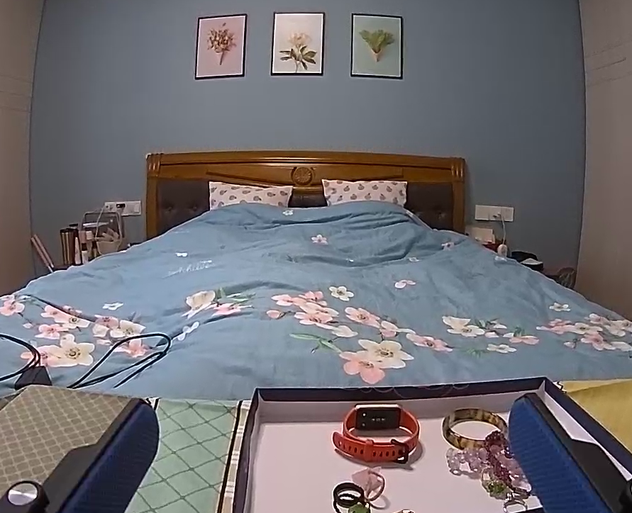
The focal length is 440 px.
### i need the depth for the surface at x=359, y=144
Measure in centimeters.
240.1 centimeters.

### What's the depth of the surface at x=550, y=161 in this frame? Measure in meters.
2.396 meters.

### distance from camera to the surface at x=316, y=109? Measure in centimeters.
237.1 centimeters.

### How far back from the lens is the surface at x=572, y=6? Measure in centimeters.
219.9 centimeters.

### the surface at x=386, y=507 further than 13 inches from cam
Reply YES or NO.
NO.

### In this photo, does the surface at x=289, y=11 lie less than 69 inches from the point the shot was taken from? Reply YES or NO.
NO.

